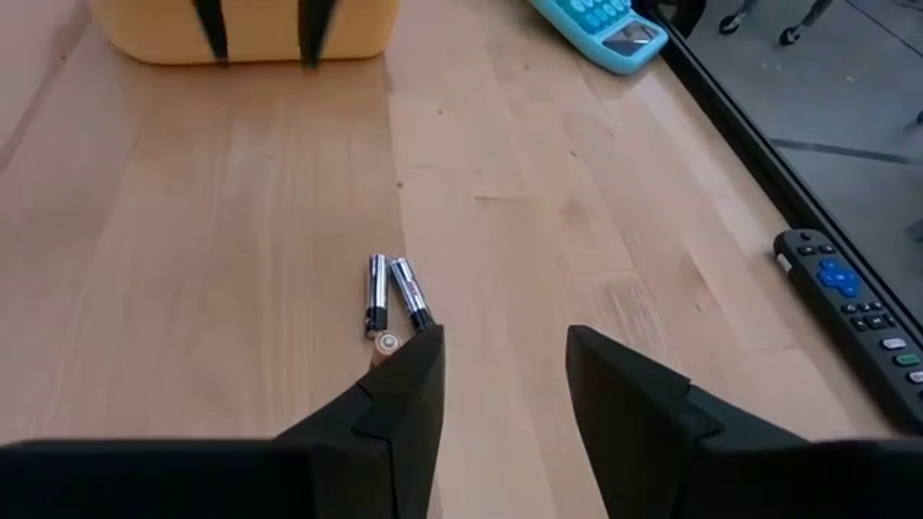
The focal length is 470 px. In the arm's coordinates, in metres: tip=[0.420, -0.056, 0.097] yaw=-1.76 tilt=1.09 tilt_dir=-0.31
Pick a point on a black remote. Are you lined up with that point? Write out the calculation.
Black remote: pixel (883, 352)
Where the gripper would land, going straight down: (435, 475)
Gap right in the image ≈ 0.250 m
Gap up in the image ≈ 0.077 m
Image right, in the arm's axes = (cos(yaw), sin(yaw)) = (cos(-1.76), sin(-1.76)) = (-0.188, -0.982)
Image up, in the arm's axes = (-sin(yaw), cos(yaw)) = (0.982, -0.188)
Move = gap right × image right + gap up × image up = 0.250 × (-0.188, -0.982) + 0.077 × (0.982, -0.188) = (0.029, -0.260) m
Target = tip + move = (0.420, -0.056) + (0.029, -0.260) = (0.449, -0.316) m
Distance to move = √(0.029² + (-0.260)²) = 0.262 m
Lined up (within 0.02 m)? 0.262 ≥ 0.02, so no
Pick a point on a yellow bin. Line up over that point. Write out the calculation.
Yellow bin: pixel (152, 28)
Where the gripper would land, going straight down: (435, 475)
Gap right in the image ≈ -0.181 m
Gap up in the image ≈ 0.217 m
Image right, in the arm's axes = (cos(yaw), sin(yaw)) = (cos(-1.76), sin(-1.76)) = (-0.188, -0.982)
Image up, in the arm's axes = (-sin(yaw), cos(yaw)) = (0.982, -0.188)
Move = gap right × image right + gap up × image up = -0.181 × (-0.188, -0.982) + 0.217 × (0.982, -0.188) = (0.247, 0.137) m
Target = tip + move = (0.420, -0.056) + (0.247, 0.137) = (0.667, 0.081) m
Distance to move = √(0.247² + 0.137²) = 0.282 m
Lined up to begin with (within 0.02 m)? 0.282 ≥ 0.02, so no
